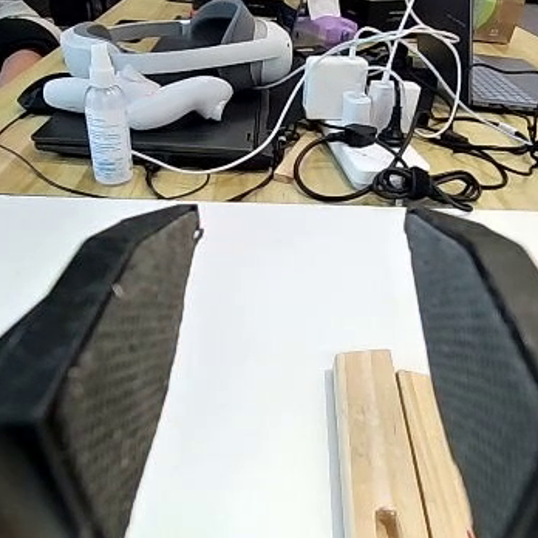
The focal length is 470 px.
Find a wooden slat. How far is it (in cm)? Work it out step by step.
Location: (379, 487)
Opposite edges: (341, 461), (412, 456)
Apparent size = sqrt((412 - 341)**2 + (461 - 456)**2) = 71 px
Actual size ~ 3.5 cm
Depth = focal length * actual size / apparent size = 470 * 3.5 / 71 = 23.2 cm
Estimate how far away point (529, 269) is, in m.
0.069
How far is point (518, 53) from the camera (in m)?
1.185
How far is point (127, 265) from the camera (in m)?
0.070
